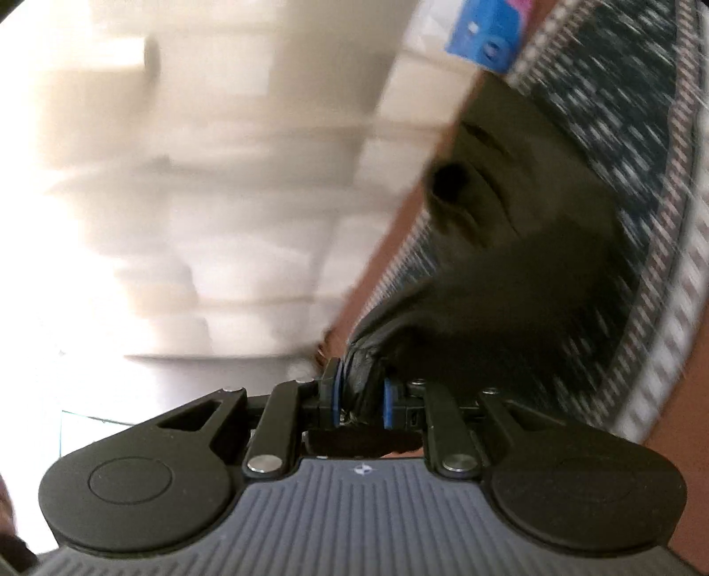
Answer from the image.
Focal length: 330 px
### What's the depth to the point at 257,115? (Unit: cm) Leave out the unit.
43

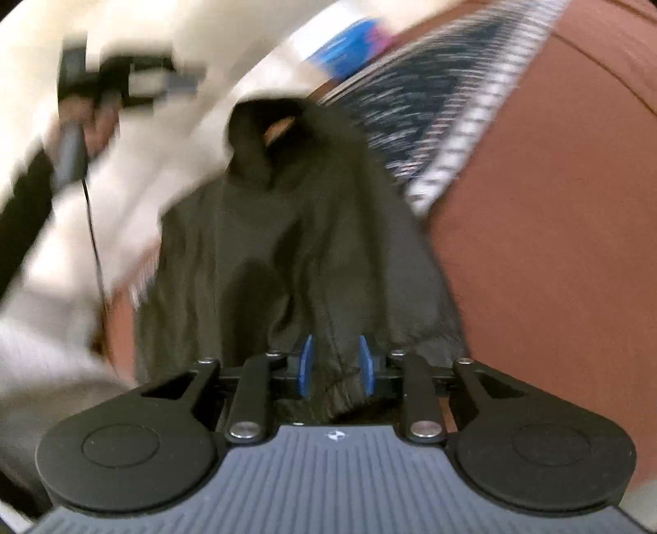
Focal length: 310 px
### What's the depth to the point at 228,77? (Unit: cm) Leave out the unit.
45

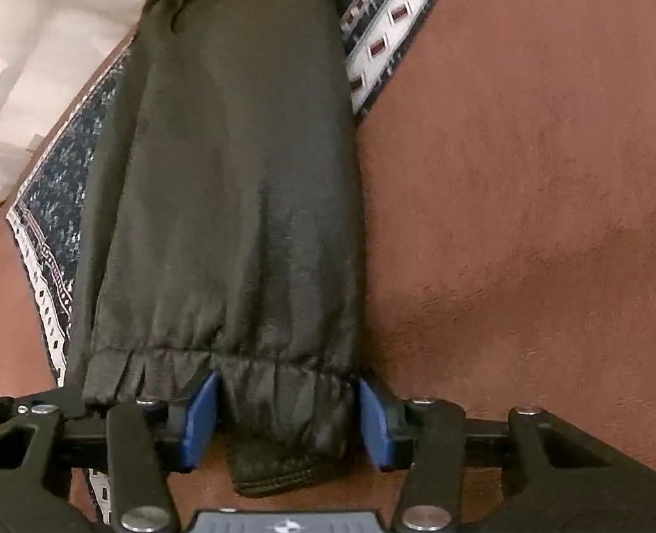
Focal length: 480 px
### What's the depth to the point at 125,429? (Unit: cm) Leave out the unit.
8

